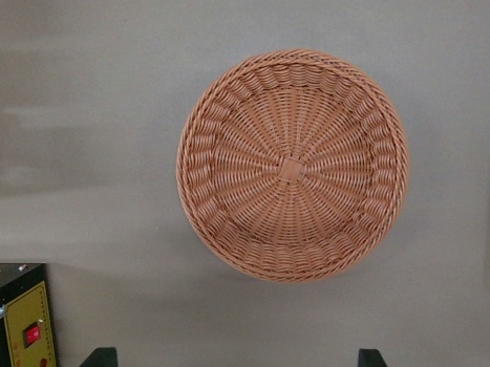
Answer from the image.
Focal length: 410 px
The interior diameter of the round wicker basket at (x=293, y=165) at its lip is 27.5 centimeters.
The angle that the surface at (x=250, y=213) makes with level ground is 1°.
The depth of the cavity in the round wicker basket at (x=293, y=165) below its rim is 4.4 centimeters.
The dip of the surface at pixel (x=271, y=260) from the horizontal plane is 52°.
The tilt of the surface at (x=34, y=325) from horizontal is 90°.
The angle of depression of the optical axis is 82°.
